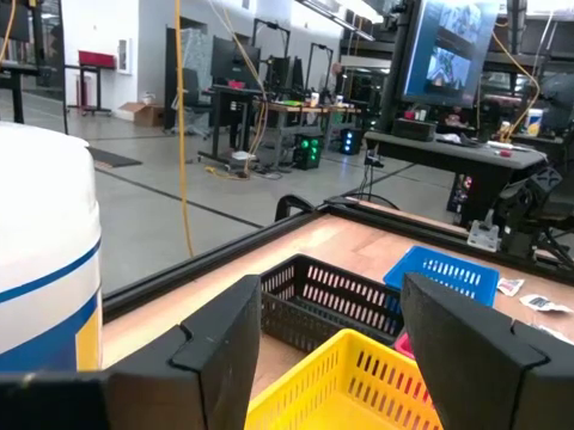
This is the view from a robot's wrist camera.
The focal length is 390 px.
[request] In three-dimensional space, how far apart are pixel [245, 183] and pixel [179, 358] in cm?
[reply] about 398 cm
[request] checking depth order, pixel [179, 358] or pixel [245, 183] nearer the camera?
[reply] pixel [179, 358]
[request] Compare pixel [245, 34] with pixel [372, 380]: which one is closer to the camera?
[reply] pixel [372, 380]
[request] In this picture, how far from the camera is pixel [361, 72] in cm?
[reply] about 492 cm
